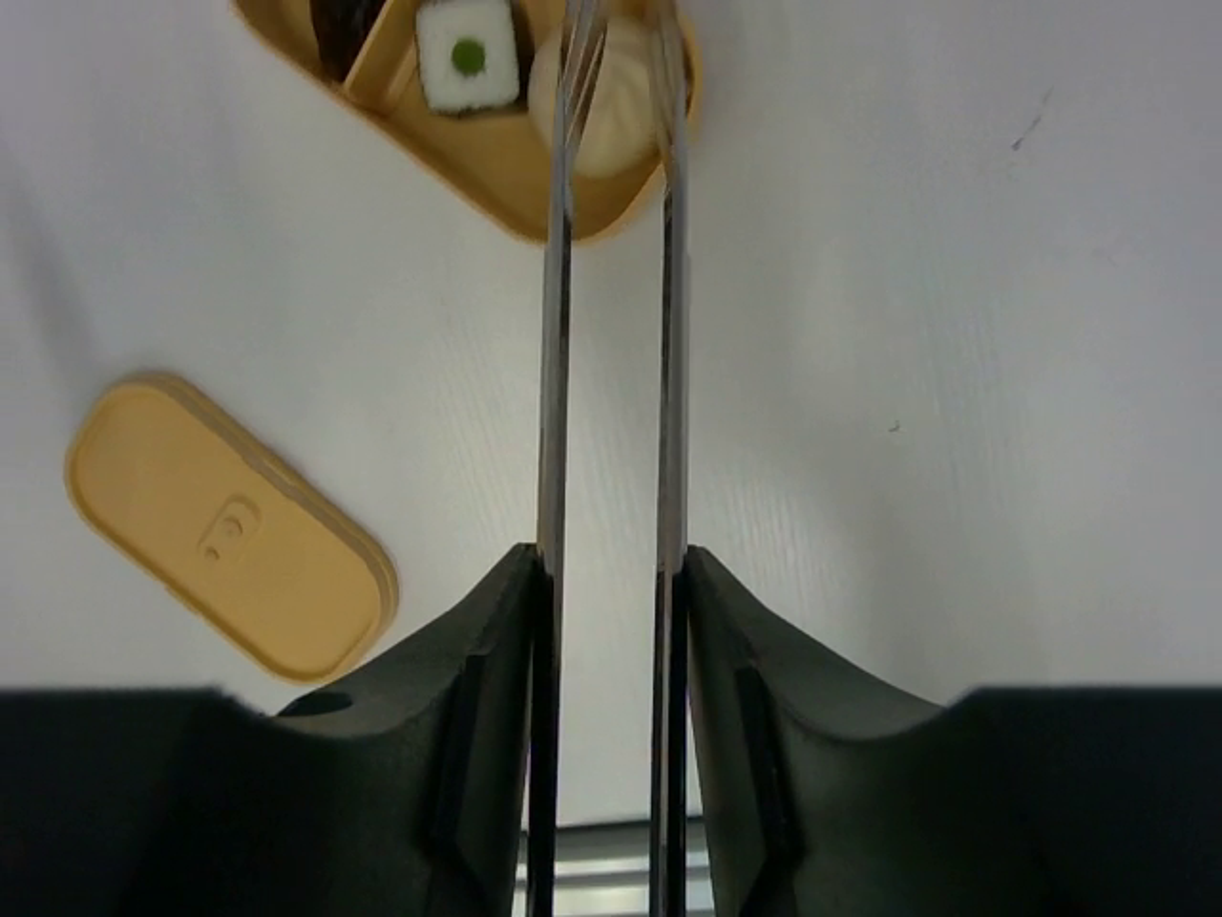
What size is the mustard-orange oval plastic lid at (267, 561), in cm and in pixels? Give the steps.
Real span ~ 18.5 cm
Opposite edges: (89, 411), (368, 646)
Span in pixels = sqrt((368 - 89)**2 + (646 - 411)**2) = 365 px
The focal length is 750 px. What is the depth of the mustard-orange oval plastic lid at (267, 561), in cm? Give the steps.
Depth = focal length * real span / span in pixels = 750 * 18.5 / 365 = 38.0 cm
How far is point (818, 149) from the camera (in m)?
0.303
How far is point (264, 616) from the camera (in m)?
0.395
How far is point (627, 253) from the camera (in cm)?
32.4
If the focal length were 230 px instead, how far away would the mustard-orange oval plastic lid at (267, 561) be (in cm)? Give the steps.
Depth = focal length * real span / span in pixels = 230 * 18.5 / 365 = 11.7 cm
